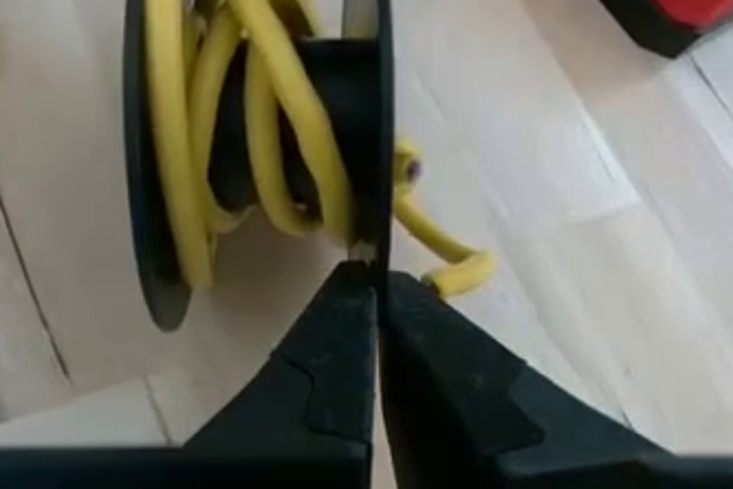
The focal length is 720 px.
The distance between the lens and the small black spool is 4 inches.
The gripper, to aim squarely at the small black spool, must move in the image up.
